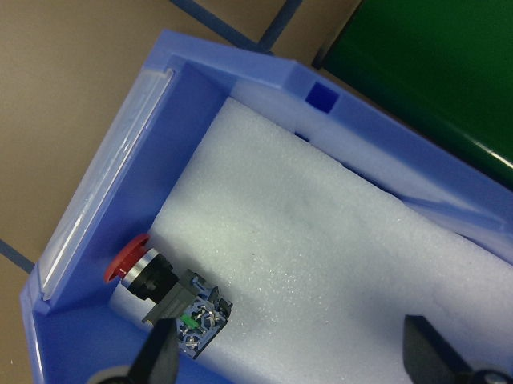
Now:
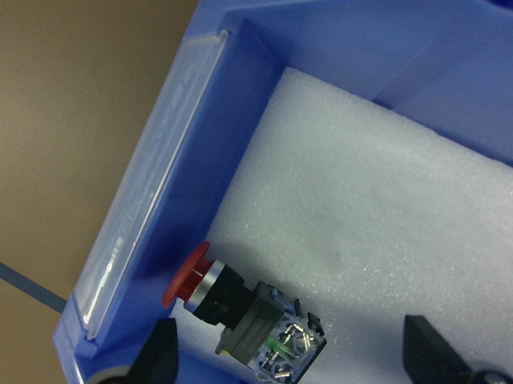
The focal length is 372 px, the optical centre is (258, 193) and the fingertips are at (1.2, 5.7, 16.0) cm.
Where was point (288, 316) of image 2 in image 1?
[200, 299]
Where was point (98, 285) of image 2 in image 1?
[57, 257]
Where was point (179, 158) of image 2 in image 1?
[126, 165]
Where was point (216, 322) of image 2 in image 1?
[144, 297]
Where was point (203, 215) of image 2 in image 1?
[149, 211]
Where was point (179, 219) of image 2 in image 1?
[126, 212]
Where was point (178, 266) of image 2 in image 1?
[119, 251]
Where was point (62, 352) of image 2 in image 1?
[25, 307]
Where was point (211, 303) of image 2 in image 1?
[140, 282]
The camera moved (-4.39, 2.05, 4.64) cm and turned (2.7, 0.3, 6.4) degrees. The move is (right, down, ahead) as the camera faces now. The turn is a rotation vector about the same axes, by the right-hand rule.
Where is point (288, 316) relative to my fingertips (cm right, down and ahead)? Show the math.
Match in image 1: (200, 299)
Lens distortion: small
Without the rotation = (200, 299) rotated by (-2.7, -0.3, -6.4) degrees = (210, 324)
Parallax in x = 210 − 288 = -78 px
Pixels from centre = 210 − 258 = -48 px
Depth = (focal length × move right − pixels from centre × move ahead) / parallax = (372 × (-4.39) − (-48) × 4.64) / (-78) = (-1633.08 − (-222.72)) / (-78) = -1410.36 / (-78) = 18.1 cm
Right of the camera = (x − centre x) × depth / focal length = (288 − 258) × 18.1 / 372 = 1.5 cm
Down from the camera = (y − centre y) × depth / focal length = (316 − 193) × 18.1 / 372 = 6.0 cm
From the fingertips = (right, down, depth) − fingertips = (1.5, 6.0, 18.1) − (1.2, 5.7, 16.0) = (0.3, 0.3, 2.1) cm
Between the fingers? no
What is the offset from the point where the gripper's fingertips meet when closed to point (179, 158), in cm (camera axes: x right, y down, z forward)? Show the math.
Match in image 1: (126, 165)
Lens distortion: small
Without the rotation = (126, 165) rotated by (-2.7, -0.3, -6.4) degrees = (123, 197)
Parallax in x = 123 − 179 = -56 px
Pixels from centre = 123 − 258 = -135 px
Depth = (focal length × move right − pixels from centre × move ahead) / parallax = (372 × (-4.39) − (-135) × 4.64) / (-56) = (-1633.08 − (-626.4)) / (-56) = -1006.68 / (-56) = 18.0 cm
Right of the camera = (x − centre x) × depth / focal length = (179 − 258) × 18.0 / 372 = -3.8 cm
Down from the camera = (y − centre y) × depth / focal length = (158 − 193) × 18.0 / 372 = -1.7 cm
From the fingertips = (right, down, depth) − fingertips = (-3.8, -1.7, 18.0) − (1.2, 5.7, 16.0) = (-5.0, -7.4, 2.0) cm
Between the fingers? no
